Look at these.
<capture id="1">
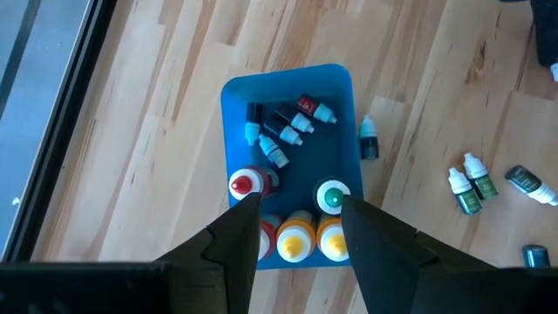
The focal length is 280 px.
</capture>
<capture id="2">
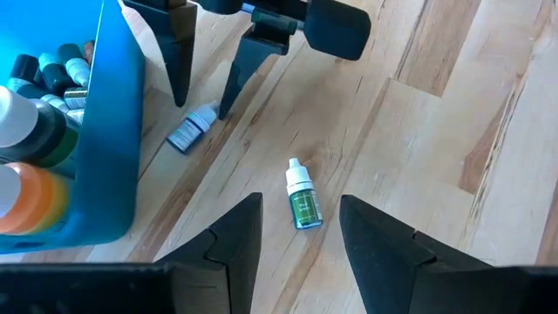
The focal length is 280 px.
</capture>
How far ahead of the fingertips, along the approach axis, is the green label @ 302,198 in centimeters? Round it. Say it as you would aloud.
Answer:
seven centimetres
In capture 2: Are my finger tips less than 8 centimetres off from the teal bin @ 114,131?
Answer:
no
